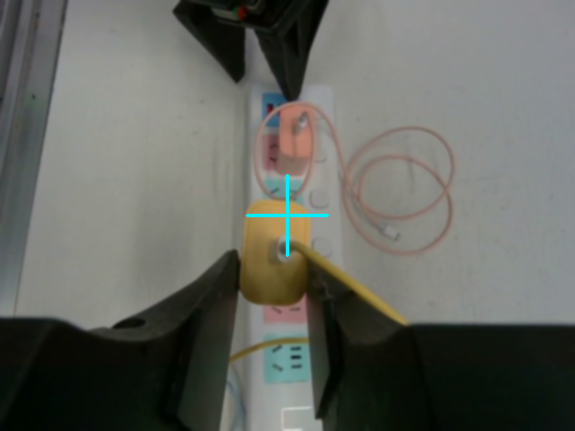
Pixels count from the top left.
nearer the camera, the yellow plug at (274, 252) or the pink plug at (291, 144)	The yellow plug
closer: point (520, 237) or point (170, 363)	Point (170, 363)
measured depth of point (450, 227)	13 in
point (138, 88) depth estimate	13 in
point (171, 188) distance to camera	12 in
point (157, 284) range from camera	12 in
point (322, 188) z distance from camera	12 in
